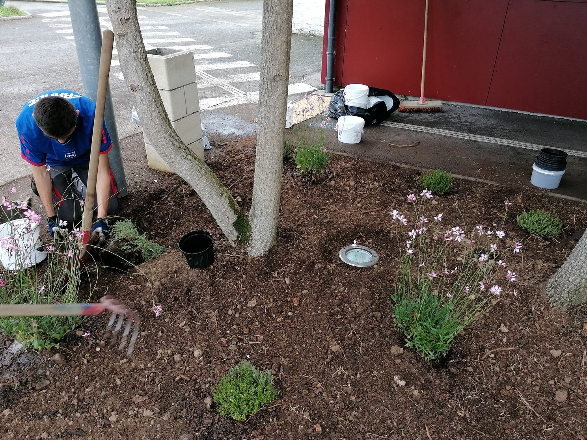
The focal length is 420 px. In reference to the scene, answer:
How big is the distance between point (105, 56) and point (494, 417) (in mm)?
3016

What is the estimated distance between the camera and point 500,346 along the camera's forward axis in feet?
8.28

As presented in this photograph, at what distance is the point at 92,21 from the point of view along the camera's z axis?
3345 mm

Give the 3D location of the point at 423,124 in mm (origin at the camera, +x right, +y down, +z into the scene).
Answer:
(1930, -1423, 6270)

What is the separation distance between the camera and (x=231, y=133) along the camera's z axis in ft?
18.8

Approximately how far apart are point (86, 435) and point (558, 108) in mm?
7072

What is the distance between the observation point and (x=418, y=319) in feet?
8.07

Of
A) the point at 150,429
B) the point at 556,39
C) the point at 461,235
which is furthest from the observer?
the point at 556,39

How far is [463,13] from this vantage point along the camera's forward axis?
6226 mm

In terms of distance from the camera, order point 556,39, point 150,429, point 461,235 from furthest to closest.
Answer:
point 556,39, point 461,235, point 150,429

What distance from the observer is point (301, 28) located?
12.8m

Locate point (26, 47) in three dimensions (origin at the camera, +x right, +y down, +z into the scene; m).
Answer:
(-6.08, -3.94, 9.78)

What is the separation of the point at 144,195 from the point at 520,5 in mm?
5695

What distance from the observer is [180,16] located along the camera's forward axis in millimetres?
15148

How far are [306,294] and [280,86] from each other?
1353mm

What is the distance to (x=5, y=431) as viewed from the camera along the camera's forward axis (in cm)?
207

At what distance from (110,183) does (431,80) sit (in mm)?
5425

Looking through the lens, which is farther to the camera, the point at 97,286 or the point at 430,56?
the point at 430,56

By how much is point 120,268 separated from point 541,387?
282 centimetres

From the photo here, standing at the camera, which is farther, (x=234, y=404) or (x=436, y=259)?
(x=436, y=259)

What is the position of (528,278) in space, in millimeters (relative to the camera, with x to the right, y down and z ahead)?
(1658, 414, 2942)

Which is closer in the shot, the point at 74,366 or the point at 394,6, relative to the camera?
the point at 74,366

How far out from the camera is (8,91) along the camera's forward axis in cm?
686
